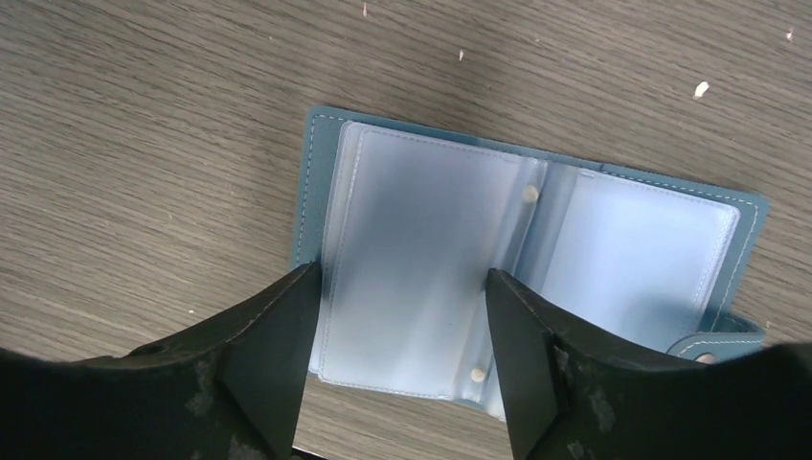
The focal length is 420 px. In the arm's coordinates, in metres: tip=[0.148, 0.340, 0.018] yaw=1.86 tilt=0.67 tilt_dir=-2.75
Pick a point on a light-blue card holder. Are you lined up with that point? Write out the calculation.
Light-blue card holder: pixel (432, 205)
Where the gripper would land, going straight down: (399, 278)
Gap right in the image ≈ 0.011 m
Gap up in the image ≈ 0.027 m
Image right, in the arm's axes = (cos(yaw), sin(yaw)) = (cos(1.86), sin(1.86)) = (-0.285, 0.958)
Image up, in the arm's axes = (-sin(yaw), cos(yaw)) = (-0.958, -0.285)
Move = gap right × image right + gap up × image up = 0.011 × (-0.285, 0.958) + 0.027 × (-0.958, -0.285) = (-0.029, 0.003) m
Goal = tip + move = (0.148, 0.340) + (-0.029, 0.003) = (0.119, 0.343) m
Distance to move = √((-0.029)² + 0.003²) = 0.029 m
Lined up (within 0.02 m)? 0.029 ≥ 0.02, so no
